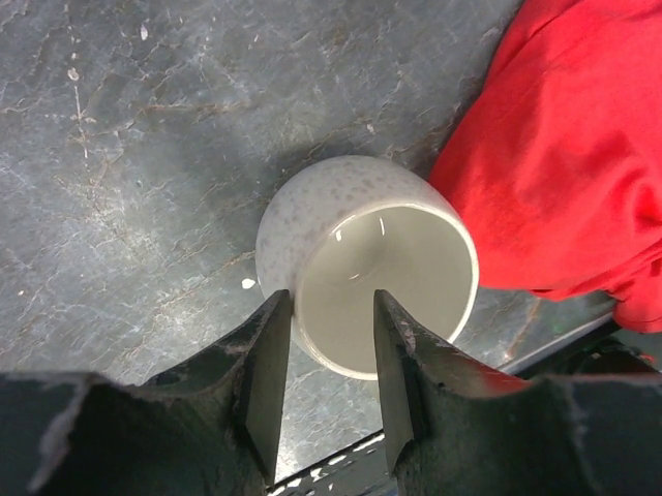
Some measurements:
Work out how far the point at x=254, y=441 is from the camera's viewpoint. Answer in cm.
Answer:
8.1 cm
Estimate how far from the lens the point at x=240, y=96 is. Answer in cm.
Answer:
20.0 cm
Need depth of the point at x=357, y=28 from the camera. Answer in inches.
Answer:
8.1 in
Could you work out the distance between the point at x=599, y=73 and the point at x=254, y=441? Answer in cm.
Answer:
23.9 cm
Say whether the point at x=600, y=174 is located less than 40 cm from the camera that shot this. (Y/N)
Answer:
Y
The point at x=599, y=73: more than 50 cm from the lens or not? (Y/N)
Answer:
N
